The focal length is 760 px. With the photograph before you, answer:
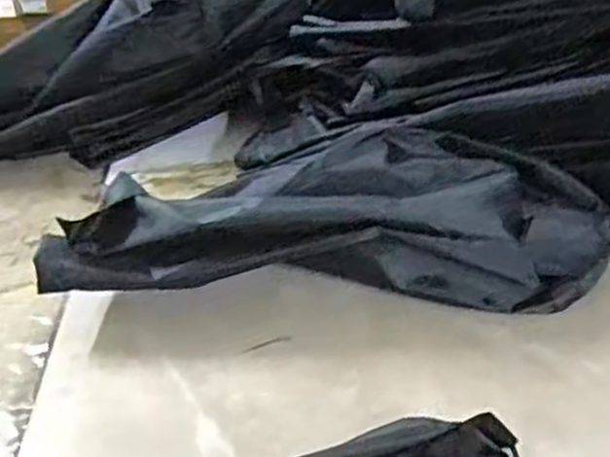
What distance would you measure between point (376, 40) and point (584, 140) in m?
0.198

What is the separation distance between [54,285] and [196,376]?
0.419 ft

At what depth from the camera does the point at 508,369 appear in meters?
0.532

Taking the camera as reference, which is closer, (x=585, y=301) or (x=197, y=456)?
(x=197, y=456)

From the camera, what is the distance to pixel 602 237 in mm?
591

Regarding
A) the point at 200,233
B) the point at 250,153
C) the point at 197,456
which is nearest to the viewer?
the point at 197,456

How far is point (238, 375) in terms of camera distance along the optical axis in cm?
53.8

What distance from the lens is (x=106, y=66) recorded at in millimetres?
781

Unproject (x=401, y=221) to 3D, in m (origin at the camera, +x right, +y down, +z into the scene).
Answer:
(0.069, -0.005, 0.542)

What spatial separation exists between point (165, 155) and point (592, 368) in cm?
50.9

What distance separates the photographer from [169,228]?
55.1 cm

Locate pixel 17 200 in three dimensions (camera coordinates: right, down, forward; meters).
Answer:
(-0.304, -0.029, 0.816)

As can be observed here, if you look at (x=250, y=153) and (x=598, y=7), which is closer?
(x=598, y=7)

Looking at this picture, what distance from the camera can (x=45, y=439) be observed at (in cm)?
50.4

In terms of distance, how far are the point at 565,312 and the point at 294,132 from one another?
0.300 meters

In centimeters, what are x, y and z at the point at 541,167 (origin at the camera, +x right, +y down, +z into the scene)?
(18.7, -4.8, 59.8)

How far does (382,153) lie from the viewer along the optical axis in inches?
24.15

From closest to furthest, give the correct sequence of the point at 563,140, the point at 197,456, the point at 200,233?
1. the point at 197,456
2. the point at 200,233
3. the point at 563,140

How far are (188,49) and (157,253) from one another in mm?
303

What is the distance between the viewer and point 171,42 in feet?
2.514

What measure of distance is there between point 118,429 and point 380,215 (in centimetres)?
23.2

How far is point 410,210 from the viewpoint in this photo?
542 millimetres
